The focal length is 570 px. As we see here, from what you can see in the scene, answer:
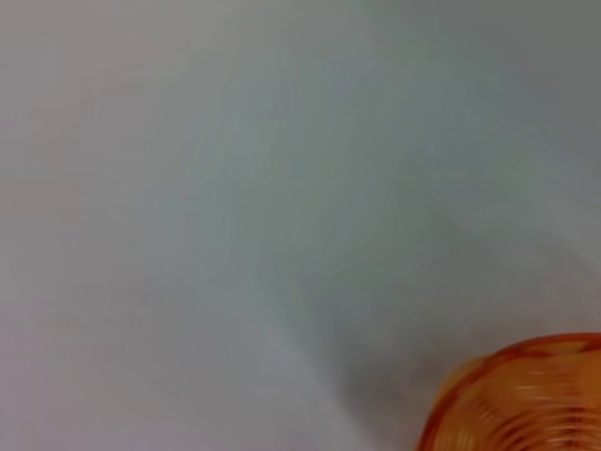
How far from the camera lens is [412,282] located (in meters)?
0.22

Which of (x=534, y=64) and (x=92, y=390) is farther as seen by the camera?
(x=534, y=64)

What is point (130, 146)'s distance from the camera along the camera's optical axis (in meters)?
0.23

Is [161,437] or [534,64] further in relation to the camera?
[534,64]

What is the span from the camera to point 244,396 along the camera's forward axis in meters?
0.21

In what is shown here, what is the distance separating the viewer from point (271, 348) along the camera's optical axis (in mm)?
218

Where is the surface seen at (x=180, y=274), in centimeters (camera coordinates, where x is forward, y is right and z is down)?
(22.4, -4.4, 1.8)

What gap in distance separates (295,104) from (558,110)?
109 mm

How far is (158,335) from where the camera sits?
21.9cm

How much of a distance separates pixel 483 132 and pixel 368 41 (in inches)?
2.43

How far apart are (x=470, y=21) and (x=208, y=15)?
0.368 ft

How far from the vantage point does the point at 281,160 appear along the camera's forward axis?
0.23 meters

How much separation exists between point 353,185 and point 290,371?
77 millimetres

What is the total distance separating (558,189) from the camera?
0.23 metres

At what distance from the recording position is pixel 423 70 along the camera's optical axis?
9.54 inches

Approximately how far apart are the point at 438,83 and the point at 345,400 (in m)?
0.14

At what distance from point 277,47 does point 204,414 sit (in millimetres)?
152

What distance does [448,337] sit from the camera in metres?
0.22

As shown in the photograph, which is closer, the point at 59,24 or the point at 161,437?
the point at 161,437

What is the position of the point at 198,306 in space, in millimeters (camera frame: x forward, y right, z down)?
(221, -37, 30)

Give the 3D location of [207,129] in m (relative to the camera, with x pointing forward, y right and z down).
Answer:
(0.236, -0.036, -0.041)
